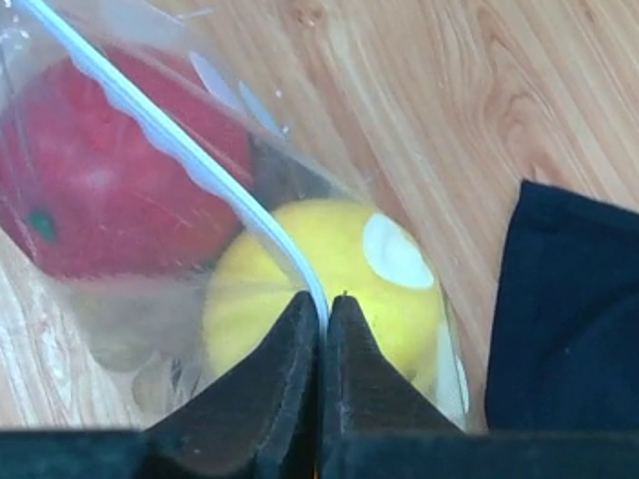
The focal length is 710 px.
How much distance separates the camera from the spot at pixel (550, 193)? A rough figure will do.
16 in
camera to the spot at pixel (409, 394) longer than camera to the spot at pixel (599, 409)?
no
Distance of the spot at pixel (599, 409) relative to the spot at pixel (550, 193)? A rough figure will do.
5 in
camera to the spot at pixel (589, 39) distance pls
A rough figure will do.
17 in
